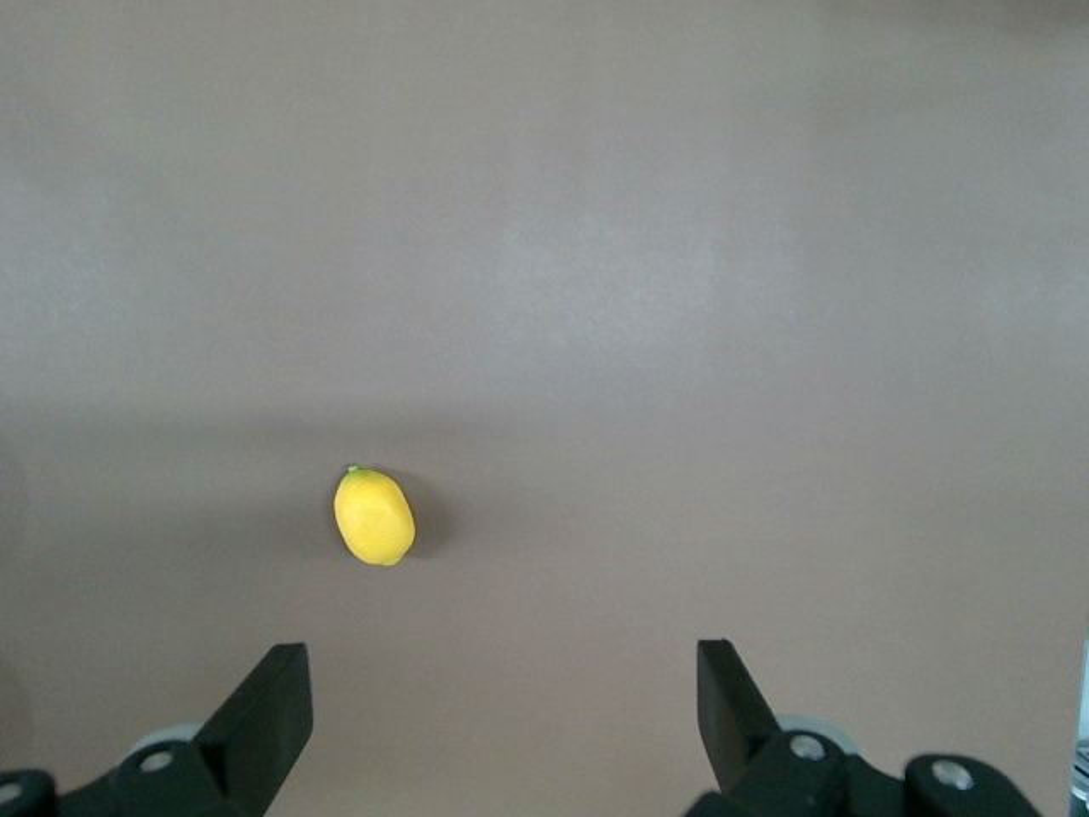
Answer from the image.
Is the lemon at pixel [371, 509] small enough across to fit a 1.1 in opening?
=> nope
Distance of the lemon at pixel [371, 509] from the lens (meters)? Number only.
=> 0.548
